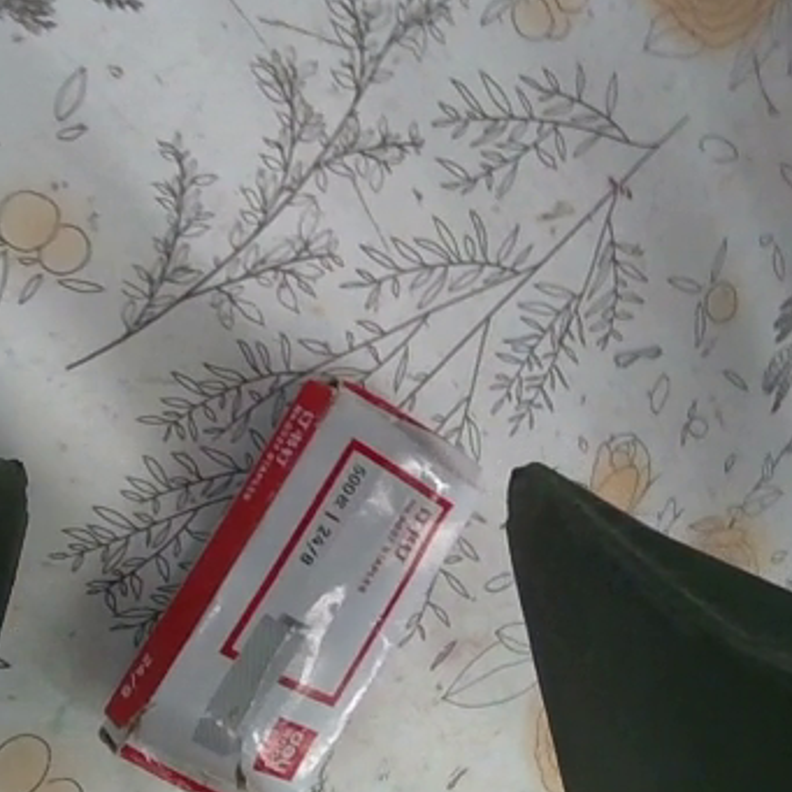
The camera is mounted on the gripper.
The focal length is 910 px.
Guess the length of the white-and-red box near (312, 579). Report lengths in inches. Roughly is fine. 3 in
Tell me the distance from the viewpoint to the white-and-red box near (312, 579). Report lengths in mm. 157 mm
